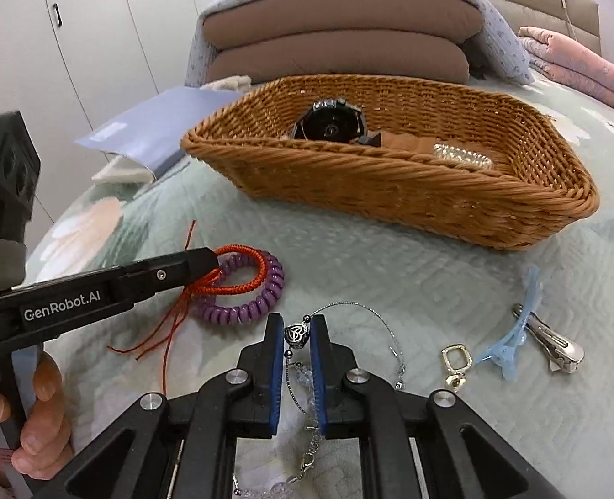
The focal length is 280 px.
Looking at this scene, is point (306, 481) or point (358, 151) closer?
point (306, 481)

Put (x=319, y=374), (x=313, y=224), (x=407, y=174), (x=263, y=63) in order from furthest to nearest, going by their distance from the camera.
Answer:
(x=263, y=63) → (x=313, y=224) → (x=407, y=174) → (x=319, y=374)

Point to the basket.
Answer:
[389, 184]

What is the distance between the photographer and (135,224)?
0.236m

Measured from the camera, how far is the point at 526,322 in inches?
4.36

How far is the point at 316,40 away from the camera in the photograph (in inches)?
18.62

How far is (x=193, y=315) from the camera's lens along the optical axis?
0.156m

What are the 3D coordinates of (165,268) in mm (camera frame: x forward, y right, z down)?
(129, -71, 9)

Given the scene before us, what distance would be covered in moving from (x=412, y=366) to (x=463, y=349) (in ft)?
0.091

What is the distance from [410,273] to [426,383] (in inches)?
2.53

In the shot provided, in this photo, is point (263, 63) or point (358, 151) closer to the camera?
point (358, 151)

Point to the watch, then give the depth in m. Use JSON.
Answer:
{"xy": [328, 124], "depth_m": 0.206}

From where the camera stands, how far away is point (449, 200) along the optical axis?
13.4 cm

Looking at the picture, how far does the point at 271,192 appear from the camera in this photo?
0.208 meters

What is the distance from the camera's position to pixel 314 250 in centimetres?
17.7

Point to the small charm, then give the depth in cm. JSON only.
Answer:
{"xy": [454, 363], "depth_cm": 11.4}

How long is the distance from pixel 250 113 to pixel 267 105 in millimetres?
30

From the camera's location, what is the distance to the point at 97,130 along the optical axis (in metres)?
0.317

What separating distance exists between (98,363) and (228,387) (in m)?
0.136

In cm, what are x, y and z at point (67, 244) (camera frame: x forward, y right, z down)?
(24.5, -28.6, -0.6)
